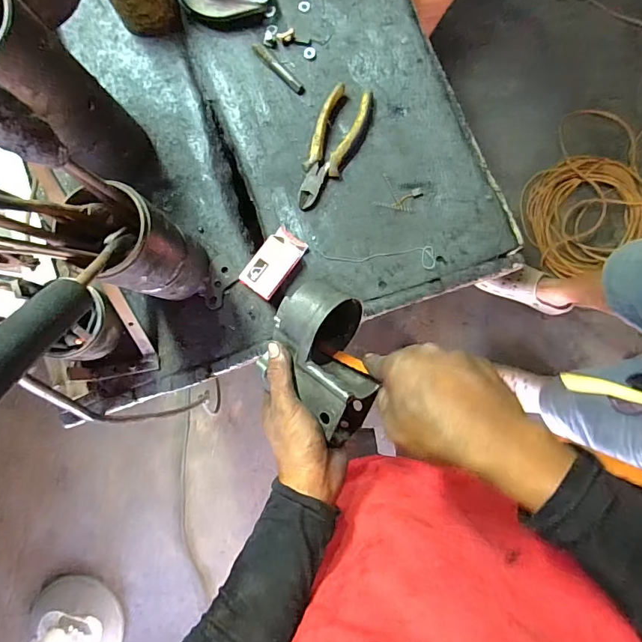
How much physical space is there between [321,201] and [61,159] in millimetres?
297

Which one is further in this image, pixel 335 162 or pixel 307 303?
pixel 335 162

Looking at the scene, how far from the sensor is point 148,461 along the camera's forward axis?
1.38 metres

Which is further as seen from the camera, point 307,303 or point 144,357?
point 144,357

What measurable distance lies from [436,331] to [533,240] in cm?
40.5

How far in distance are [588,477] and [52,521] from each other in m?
1.64

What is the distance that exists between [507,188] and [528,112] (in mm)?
238

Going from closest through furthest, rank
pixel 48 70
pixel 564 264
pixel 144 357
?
pixel 48 70
pixel 144 357
pixel 564 264

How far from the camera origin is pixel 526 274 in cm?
124.9

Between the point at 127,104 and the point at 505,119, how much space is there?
51.07 inches

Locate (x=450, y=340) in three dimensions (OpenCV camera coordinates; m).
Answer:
(0.400, 0.053, 1.382)

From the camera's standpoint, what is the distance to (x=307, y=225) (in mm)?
497

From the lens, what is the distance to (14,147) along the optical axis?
0.23 metres

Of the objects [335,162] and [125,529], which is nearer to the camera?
[335,162]

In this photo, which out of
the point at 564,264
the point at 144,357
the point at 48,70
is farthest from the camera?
the point at 564,264

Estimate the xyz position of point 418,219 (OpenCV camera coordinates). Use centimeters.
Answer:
(11.2, -12.2, 50.1)

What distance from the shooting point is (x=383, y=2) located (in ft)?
1.65

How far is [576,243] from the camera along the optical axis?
4.269ft

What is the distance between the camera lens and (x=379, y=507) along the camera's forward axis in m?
0.42

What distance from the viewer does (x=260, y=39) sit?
503 mm

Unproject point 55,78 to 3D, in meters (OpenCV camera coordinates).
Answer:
(-0.230, -0.210, 0.330)

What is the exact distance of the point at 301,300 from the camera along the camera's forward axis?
401mm

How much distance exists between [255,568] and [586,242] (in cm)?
139.8
